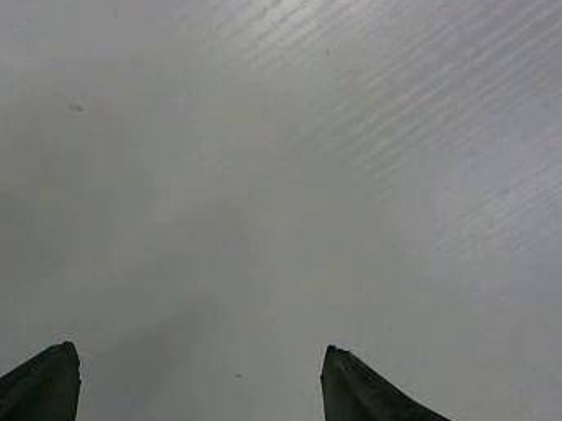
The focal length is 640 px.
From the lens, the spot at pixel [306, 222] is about 238 mm away.
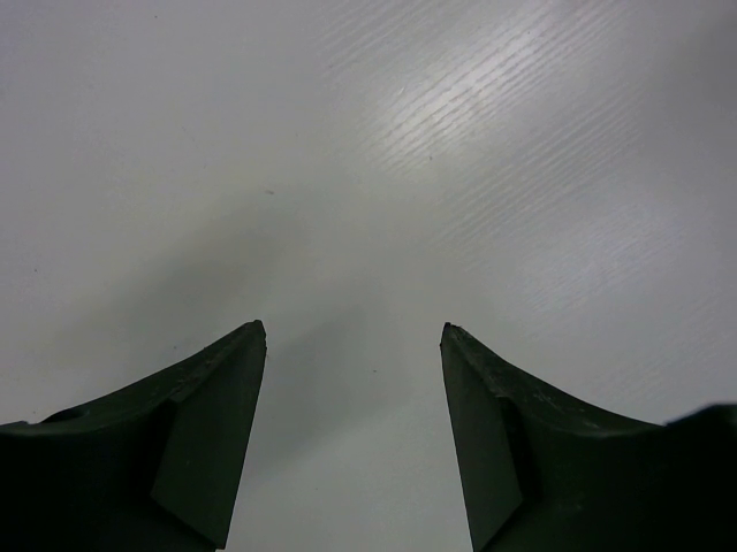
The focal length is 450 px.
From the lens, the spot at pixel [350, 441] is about 273 mm away.
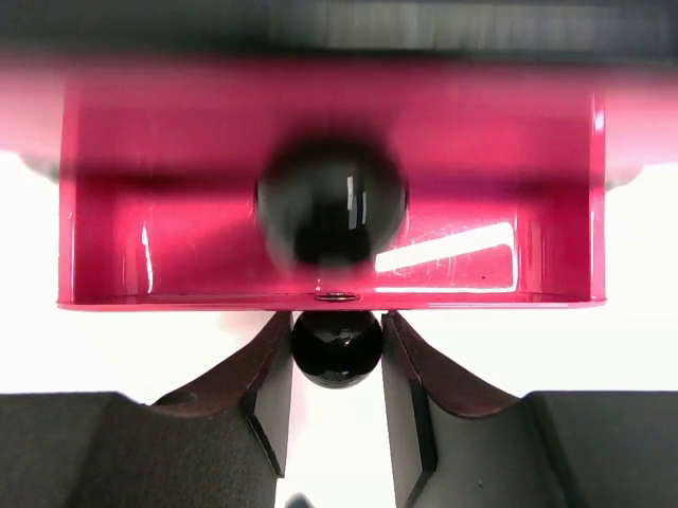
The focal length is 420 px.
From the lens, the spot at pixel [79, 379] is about 228 mm away.
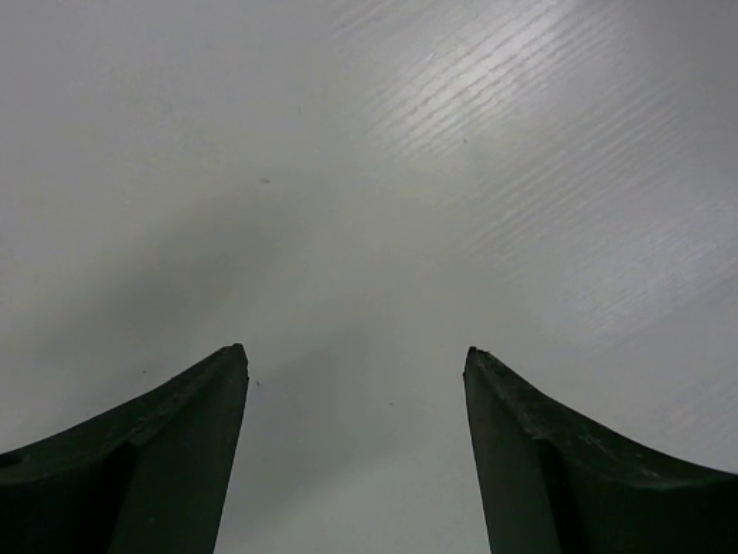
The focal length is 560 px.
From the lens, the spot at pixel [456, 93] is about 238 mm away.
